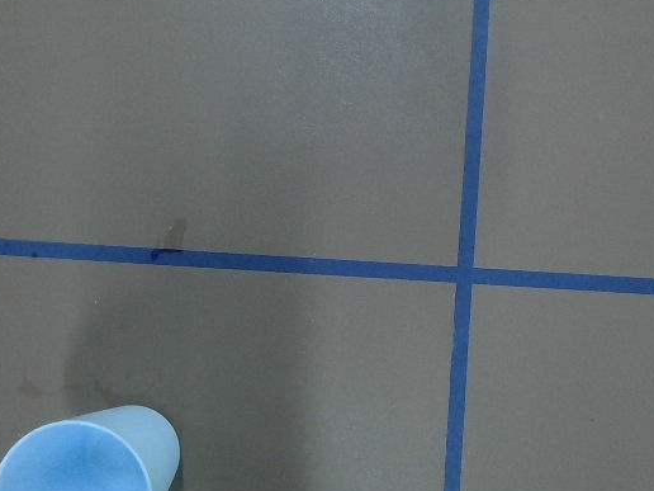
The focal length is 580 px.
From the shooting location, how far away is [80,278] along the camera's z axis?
14.31 inches

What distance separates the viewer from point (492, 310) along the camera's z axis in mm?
353

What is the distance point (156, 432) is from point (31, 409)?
95mm

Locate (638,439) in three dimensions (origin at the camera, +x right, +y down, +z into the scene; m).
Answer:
(0.190, 0.118, 0.347)

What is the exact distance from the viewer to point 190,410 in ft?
1.175

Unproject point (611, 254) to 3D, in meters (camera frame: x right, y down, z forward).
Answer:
(0.174, 0.005, 0.352)

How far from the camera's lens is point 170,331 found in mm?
360

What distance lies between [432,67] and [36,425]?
328 mm

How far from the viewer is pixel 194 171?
363 millimetres

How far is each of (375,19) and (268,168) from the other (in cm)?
11.3

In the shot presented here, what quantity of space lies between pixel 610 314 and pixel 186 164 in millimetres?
275

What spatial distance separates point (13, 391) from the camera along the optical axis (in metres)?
0.362

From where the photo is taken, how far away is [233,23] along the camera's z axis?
366 mm

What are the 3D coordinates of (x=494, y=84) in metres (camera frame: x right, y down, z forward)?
(0.103, -0.099, 0.359)

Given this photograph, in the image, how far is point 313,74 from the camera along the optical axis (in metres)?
0.363

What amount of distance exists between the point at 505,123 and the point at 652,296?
139 millimetres

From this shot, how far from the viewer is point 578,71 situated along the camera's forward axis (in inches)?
14.06

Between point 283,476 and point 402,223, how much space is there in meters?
0.171
